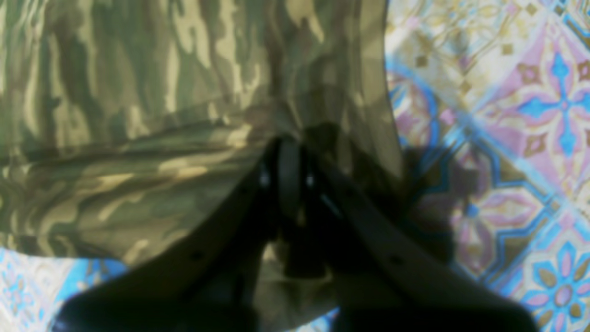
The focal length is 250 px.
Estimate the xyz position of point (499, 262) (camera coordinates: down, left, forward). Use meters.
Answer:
(0.068, -0.143, 0.176)

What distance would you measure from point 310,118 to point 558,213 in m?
0.182

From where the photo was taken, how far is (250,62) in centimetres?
18.0

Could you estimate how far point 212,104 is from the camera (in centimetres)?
18.9

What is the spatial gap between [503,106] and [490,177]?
49 millimetres

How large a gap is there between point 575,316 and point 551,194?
0.088 meters

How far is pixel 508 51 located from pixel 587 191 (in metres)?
0.109

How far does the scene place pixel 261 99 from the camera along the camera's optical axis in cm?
18.0

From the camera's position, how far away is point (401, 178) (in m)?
0.173

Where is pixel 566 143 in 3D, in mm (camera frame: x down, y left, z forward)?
(-15, -183, 167)

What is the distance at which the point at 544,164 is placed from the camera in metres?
0.170

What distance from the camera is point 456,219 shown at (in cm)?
17.8

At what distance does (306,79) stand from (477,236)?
6.39 inches

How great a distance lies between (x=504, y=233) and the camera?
175mm

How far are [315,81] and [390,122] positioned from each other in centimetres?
5.8

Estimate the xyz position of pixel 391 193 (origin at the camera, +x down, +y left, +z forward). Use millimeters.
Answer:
(18, -65, 171)

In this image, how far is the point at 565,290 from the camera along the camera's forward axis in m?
0.171

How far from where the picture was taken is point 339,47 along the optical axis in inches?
6.56
